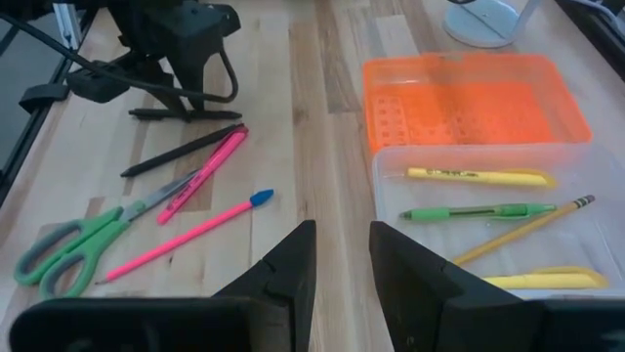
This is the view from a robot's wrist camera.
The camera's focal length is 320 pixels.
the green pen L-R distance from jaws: Right by 166 mm.
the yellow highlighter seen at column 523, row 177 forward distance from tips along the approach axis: 189 mm.
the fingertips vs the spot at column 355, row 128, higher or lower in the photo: Lower.
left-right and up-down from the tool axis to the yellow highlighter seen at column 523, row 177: Right by 191 mm, down by 50 mm.
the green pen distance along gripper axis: 167 mm.
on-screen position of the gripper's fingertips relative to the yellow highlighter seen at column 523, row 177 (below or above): Below.
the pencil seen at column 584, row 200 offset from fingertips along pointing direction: 173 mm.
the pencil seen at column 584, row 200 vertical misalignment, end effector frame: Down by 67 mm.
